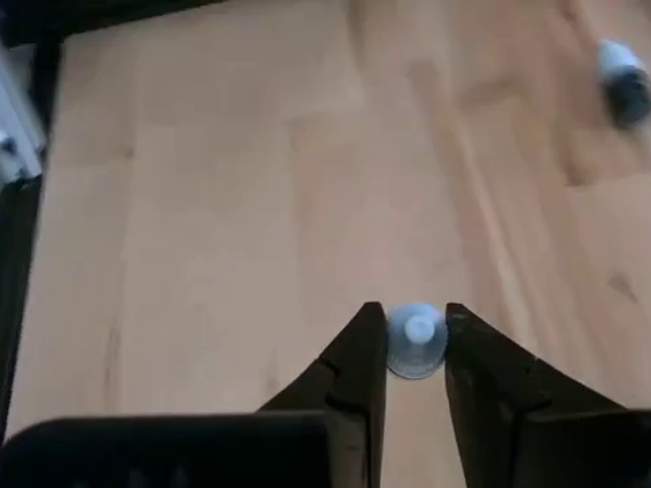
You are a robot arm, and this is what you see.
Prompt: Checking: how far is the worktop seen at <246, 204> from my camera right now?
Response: I'd estimate 22.9 centimetres.

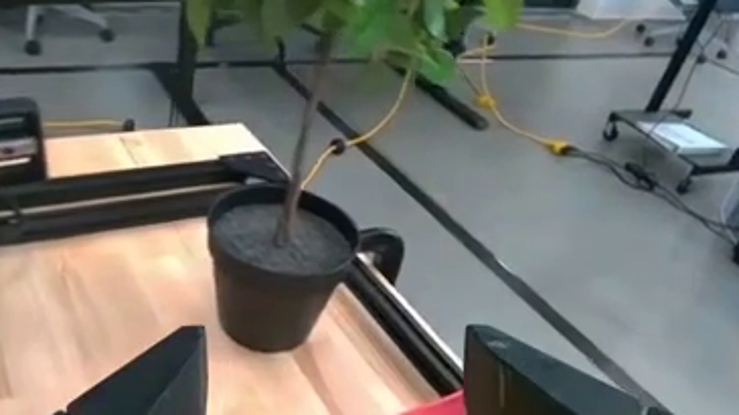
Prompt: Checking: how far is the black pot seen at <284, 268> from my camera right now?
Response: I'd estimate 48.8 centimetres.

